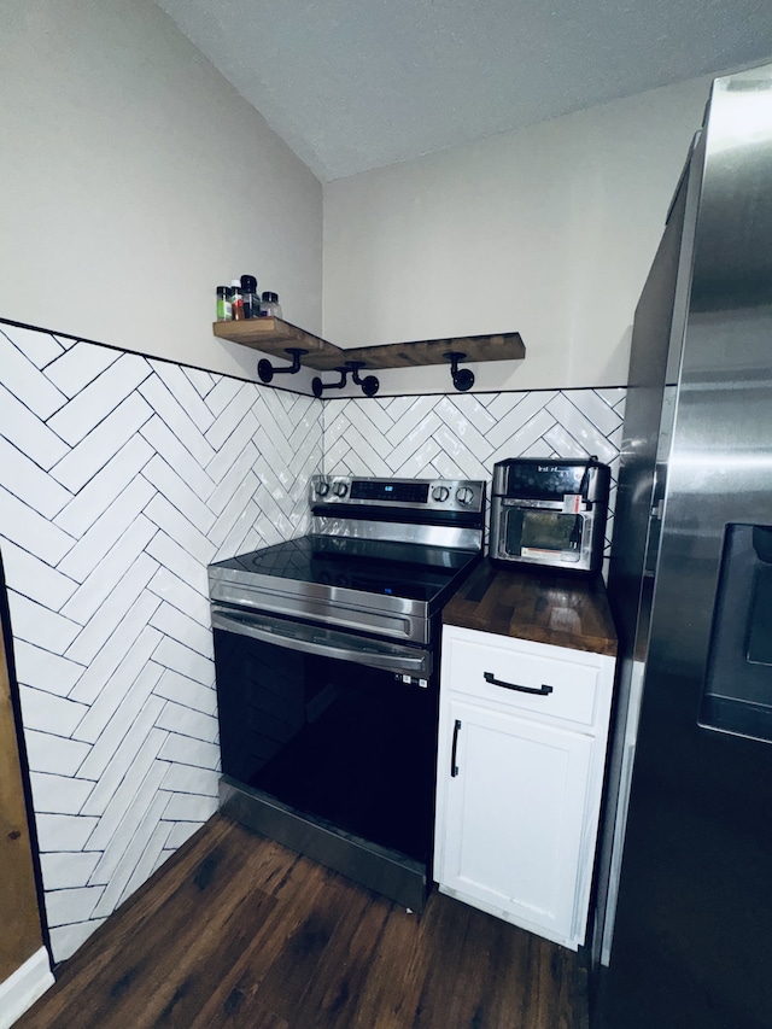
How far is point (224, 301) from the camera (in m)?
1.41
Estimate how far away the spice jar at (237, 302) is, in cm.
142.5
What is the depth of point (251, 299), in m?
1.43
